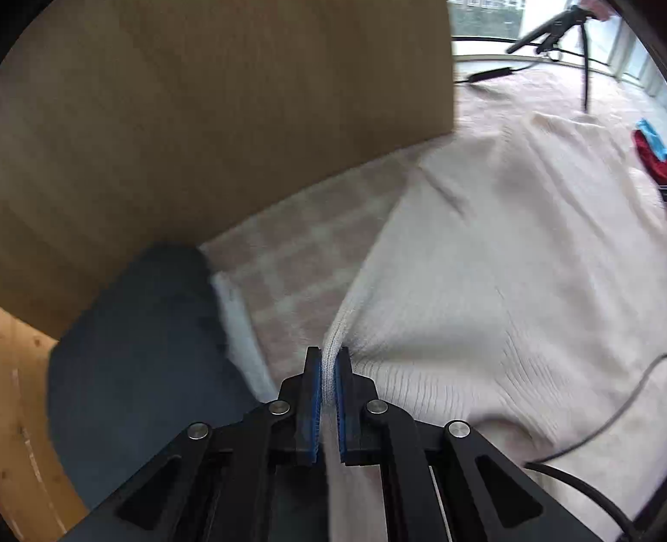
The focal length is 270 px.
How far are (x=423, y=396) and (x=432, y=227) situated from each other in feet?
0.319

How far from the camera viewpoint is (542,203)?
15.0 cm

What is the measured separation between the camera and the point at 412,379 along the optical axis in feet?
0.394

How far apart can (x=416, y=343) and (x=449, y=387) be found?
0.031m

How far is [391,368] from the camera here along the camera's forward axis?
4.81 inches

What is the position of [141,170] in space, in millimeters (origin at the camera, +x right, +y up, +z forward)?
(-125, 68, 131)

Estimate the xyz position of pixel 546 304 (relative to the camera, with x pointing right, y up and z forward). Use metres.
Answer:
(0.132, -0.019, 0.124)

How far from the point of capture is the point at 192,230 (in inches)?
7.44

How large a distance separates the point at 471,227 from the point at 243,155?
0.159 m

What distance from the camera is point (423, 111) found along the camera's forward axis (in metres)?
0.178

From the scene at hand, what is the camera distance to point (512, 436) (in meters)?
0.104

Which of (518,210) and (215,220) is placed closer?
(518,210)

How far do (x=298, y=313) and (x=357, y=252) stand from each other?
56 mm

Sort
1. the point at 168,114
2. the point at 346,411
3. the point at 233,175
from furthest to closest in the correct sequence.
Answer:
1. the point at 233,175
2. the point at 168,114
3. the point at 346,411

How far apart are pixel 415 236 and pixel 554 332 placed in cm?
10.9

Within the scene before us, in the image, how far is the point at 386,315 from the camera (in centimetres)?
13.0

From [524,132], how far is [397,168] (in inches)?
5.83

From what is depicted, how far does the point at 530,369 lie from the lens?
0.112 m

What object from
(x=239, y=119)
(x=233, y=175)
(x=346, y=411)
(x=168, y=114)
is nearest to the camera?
(x=346, y=411)

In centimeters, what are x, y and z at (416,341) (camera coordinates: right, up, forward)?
(4.3, -3.5, 12.7)

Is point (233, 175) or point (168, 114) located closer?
point (168, 114)

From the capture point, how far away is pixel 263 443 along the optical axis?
5.8 centimetres

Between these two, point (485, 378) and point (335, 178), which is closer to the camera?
point (485, 378)
